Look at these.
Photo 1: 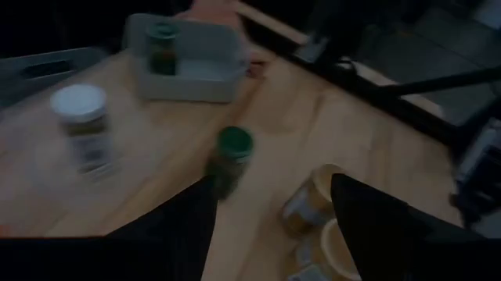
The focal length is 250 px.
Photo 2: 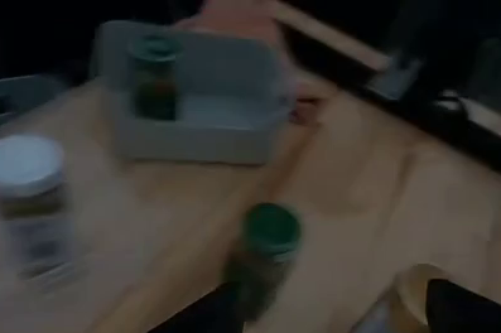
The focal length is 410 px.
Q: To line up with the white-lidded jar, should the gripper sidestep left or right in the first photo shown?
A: left
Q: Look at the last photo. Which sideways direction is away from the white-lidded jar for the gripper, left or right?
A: right
